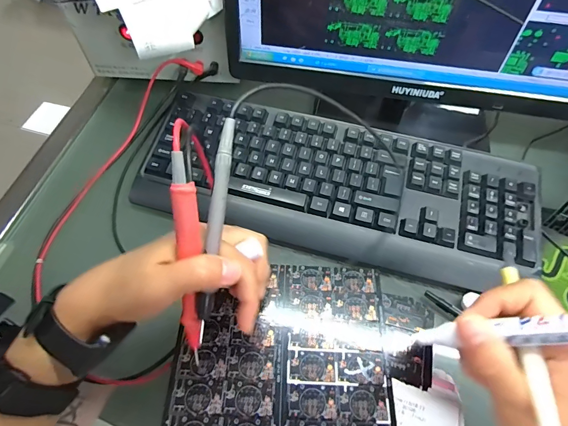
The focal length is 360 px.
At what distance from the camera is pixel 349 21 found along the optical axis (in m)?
0.368

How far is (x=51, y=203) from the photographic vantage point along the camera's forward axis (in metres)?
0.412

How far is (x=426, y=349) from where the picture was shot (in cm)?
28.8

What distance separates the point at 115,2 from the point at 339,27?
0.711 feet

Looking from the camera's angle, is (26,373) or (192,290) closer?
(192,290)

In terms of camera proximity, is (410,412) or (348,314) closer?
(410,412)

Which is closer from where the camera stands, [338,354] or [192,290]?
[192,290]

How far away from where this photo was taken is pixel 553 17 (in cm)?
33.4

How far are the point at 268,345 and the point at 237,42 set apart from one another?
323 mm

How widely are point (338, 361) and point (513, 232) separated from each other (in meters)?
0.234

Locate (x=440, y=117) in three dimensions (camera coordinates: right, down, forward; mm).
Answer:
(207, -126, 475)

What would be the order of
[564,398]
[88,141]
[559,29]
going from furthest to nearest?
1. [88,141]
2. [559,29]
3. [564,398]

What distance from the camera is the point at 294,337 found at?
0.288m

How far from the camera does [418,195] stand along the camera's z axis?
389 mm

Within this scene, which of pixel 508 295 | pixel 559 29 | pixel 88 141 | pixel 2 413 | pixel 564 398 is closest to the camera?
pixel 564 398

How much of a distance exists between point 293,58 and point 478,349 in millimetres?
341

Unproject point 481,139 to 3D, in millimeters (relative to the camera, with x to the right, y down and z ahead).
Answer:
(253, -95, 458)

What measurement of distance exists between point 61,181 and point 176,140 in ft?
0.971

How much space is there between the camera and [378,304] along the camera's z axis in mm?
305

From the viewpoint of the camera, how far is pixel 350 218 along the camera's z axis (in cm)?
38.0

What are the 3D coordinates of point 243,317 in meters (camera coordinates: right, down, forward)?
(-0.027, 0.071, 0.245)

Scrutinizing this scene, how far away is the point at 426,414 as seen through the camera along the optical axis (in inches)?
10.35

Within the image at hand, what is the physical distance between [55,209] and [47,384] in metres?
0.236
